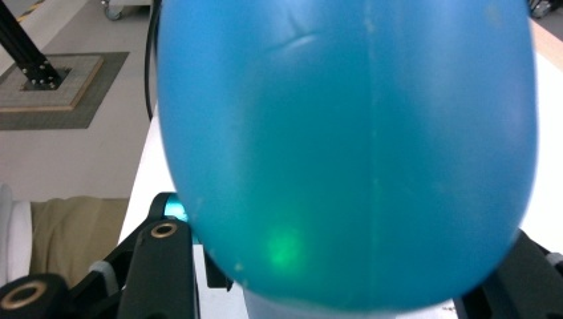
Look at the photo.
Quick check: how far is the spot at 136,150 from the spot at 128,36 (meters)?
about 0.886 m
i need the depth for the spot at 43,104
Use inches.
about 46.6 in
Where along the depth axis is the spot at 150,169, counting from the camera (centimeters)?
about 26.8 cm
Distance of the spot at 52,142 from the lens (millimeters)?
about 1085 mm
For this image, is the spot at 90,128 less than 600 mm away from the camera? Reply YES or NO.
NO
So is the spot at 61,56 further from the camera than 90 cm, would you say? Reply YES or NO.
YES
